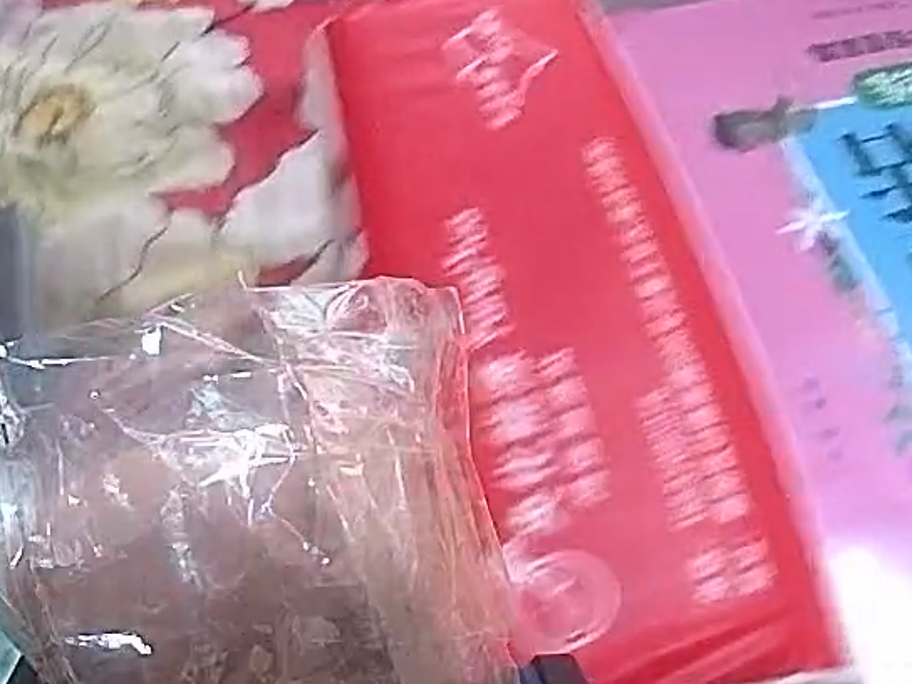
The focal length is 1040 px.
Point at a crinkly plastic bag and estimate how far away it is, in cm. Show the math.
Pixel: (222, 513)
Edges: (31, 659), (501, 576)
Apparent span = √((501 - 31)² + (659 - 576)²) = 477 px
Physical span ≈ 4.8 cm
Depth = focal length × physical span / apparent span = 1040 × 4.8 / 477 = 10.5 cm
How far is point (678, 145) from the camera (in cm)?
29.8
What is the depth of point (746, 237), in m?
0.275
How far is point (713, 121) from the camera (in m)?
0.300
